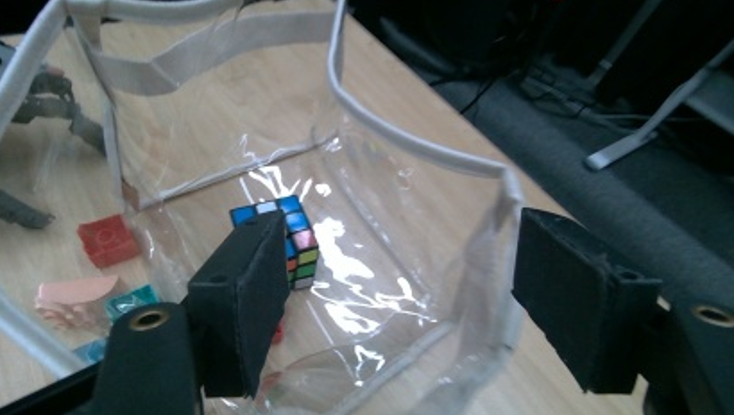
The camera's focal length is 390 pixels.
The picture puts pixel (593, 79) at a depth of 195.8 cm.
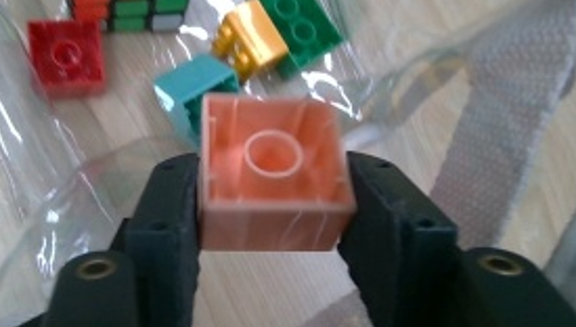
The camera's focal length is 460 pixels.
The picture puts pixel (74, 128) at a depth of 21.3 cm.
